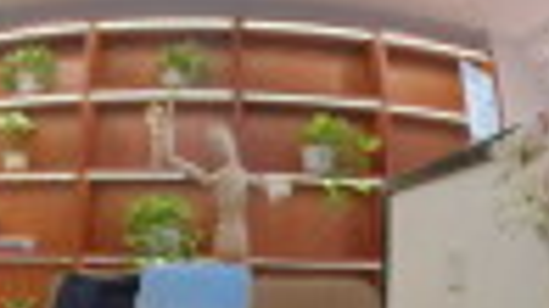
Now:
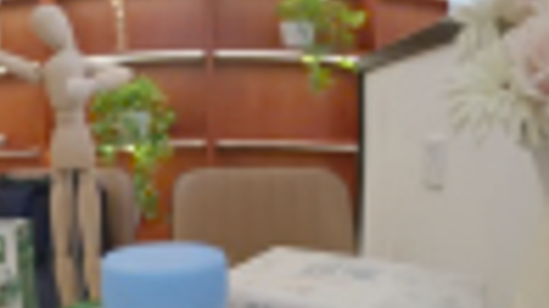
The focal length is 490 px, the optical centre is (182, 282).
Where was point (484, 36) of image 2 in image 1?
[513, 165]
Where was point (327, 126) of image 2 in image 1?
[343, 246]
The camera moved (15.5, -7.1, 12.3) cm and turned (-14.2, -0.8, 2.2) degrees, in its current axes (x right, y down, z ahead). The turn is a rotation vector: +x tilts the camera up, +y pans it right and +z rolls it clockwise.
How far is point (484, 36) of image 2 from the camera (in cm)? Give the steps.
In image 1: (513, 165)
Lens distortion: too large to triangulate
Depth: about 30.6 cm
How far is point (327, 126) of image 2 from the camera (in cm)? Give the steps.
In image 1: (343, 246)
Lens distortion: too large to triangulate
Depth: about 232.6 cm
